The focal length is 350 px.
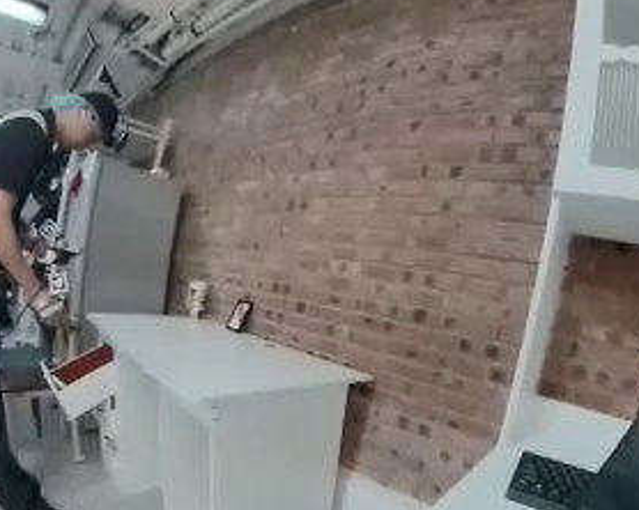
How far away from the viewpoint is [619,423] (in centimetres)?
52.6

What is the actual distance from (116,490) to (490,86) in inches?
85.59

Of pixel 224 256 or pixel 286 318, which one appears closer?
pixel 286 318

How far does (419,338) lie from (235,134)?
1.61m

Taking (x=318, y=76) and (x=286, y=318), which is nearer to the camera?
(x=286, y=318)

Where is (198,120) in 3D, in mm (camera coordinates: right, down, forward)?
(-833, -927, 2514)

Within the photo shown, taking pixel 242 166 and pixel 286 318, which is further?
pixel 242 166

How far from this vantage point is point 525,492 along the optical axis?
0.33 metres

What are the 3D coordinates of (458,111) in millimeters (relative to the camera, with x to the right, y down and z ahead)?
(429, -499, 1121)

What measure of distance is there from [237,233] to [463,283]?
1.23 metres

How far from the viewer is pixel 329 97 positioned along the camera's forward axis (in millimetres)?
1588

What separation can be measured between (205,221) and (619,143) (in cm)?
200.8

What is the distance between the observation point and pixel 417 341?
1.04m

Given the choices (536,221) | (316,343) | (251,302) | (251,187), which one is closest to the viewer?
(536,221)

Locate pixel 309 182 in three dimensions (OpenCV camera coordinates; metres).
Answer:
(-0.047, -0.304, 1.548)

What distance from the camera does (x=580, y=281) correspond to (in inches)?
29.14

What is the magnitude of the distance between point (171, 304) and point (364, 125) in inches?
65.02

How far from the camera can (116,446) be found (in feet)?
4.47

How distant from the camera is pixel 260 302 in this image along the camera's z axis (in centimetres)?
162.9

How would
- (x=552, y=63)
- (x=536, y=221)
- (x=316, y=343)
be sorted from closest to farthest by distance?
(x=536, y=221) → (x=552, y=63) → (x=316, y=343)

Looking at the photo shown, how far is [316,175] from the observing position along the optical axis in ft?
5.01

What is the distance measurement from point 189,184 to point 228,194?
538 millimetres

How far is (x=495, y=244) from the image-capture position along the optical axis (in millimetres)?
934
